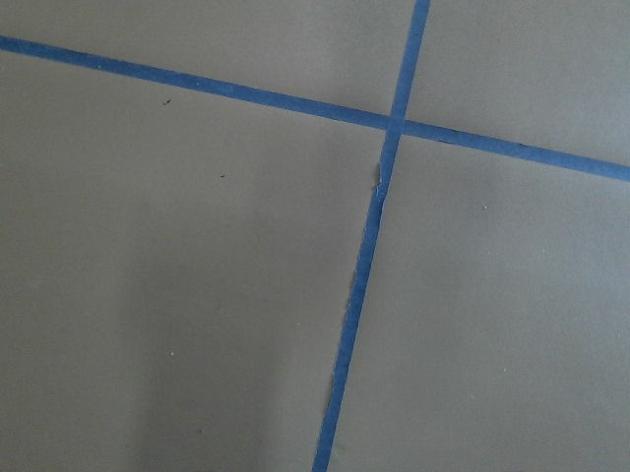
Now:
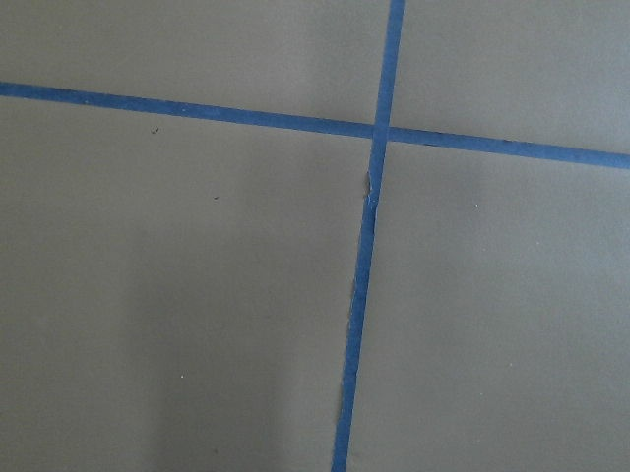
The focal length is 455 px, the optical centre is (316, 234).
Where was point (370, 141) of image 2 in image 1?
[384, 132]
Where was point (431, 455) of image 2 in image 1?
[416, 454]
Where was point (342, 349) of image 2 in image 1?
[336, 340]
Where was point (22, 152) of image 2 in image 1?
[29, 112]
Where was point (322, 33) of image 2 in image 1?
[345, 18]
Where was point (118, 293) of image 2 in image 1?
[115, 263]
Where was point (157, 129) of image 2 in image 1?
[168, 100]
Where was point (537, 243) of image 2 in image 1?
[543, 250]
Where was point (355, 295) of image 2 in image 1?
[355, 287]
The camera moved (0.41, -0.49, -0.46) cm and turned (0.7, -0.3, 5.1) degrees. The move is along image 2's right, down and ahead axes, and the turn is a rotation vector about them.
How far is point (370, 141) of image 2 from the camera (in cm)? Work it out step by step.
Match in image 1: (384, 132)
Lens distortion: small
Without the rotation = (384, 132) rotated by (-0.7, 0.3, -5.1) degrees = (377, 132)
Shift in y = 132 - 141 = -9 px, too small to triangulate
Depth by eye ≈ 32.3 cm
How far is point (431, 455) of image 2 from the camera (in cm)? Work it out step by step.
Match in image 1: (416, 454)
Lens distortion: small
Without the rotation = (416, 454) rotated by (-0.7, 0.3, -5.1) degrees = (439, 451)
Shift in x = 439 - 431 = 8 px, too small to triangulate
Depth by eye ≈ 31.8 cm
